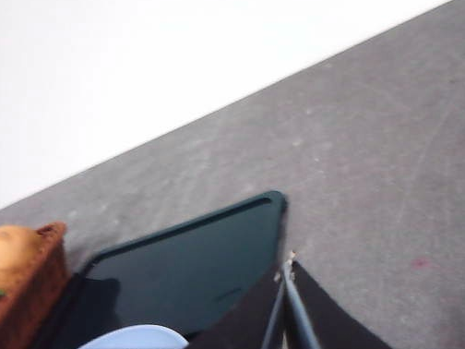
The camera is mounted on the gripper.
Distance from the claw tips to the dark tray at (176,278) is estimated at 295 millimetres.
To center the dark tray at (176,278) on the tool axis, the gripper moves 103 millimetres left and 147 millimetres down.
